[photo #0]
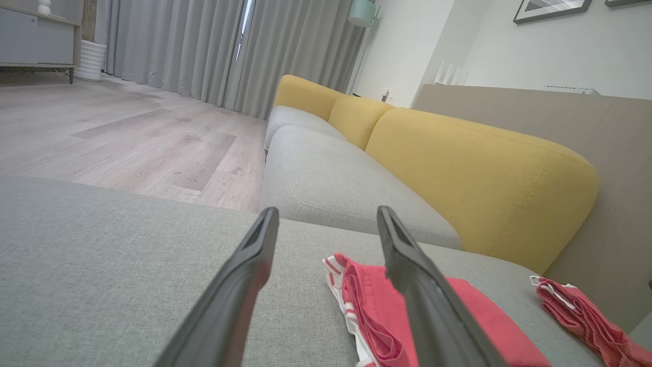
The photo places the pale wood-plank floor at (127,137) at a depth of 4.6 feet.
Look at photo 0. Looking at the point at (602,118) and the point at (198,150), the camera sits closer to the point at (602,118).
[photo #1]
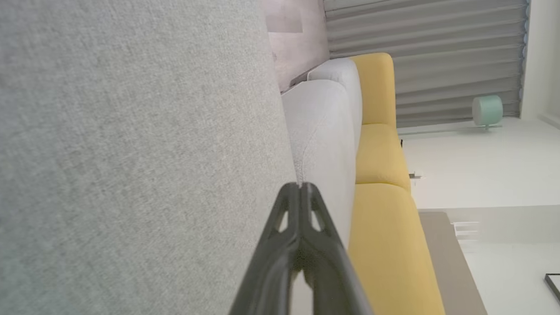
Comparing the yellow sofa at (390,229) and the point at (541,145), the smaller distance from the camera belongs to the yellow sofa at (390,229).
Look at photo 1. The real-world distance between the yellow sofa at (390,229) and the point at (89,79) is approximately 4.4 feet.
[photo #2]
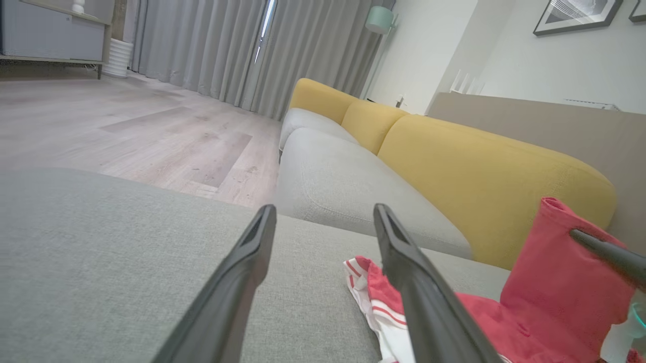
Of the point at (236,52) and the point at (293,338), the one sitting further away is the point at (236,52).
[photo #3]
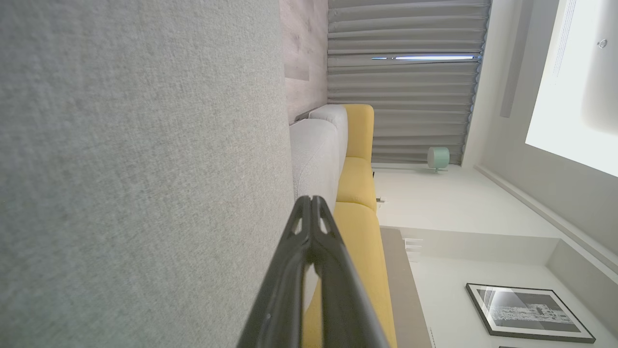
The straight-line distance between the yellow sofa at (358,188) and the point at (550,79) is 7.6 feet.
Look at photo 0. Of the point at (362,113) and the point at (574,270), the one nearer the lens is the point at (574,270).
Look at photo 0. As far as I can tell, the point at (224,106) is 10.9 feet from the camera.
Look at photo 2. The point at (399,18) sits 9.4 feet from the camera.
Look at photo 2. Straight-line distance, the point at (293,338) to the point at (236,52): 12.1 feet.
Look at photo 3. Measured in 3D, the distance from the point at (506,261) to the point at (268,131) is 8.2 feet.
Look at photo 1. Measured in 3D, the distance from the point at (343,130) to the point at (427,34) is 9.0 feet.
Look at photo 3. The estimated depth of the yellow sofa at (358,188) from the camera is 6.5 feet.
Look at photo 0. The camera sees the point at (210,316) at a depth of 0.2 feet.
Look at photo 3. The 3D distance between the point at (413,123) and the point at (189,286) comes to 12.4 feet.
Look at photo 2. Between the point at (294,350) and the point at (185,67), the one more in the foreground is the point at (294,350).
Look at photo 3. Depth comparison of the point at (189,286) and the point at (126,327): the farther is the point at (189,286).
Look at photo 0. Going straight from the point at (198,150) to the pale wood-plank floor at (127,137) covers 1.3 feet.
